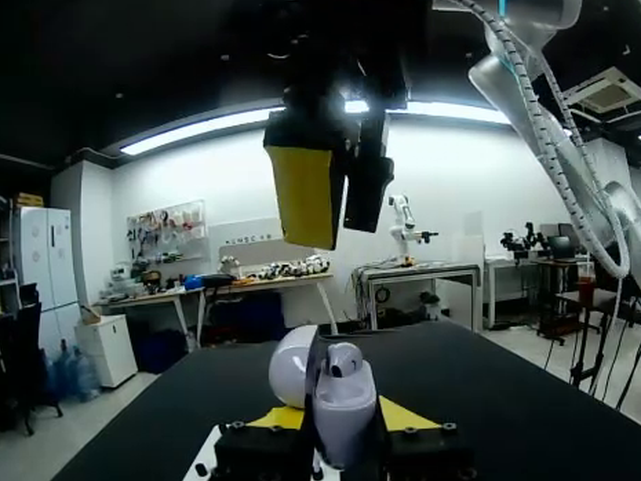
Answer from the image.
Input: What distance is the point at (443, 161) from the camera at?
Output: ~311.7 cm
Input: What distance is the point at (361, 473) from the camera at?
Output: ~20.7 cm
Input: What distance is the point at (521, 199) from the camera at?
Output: ~305.3 cm
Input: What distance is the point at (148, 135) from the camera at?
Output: ~277.0 cm
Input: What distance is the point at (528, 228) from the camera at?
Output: ~267.9 cm
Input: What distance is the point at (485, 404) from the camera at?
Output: ~28.4 cm
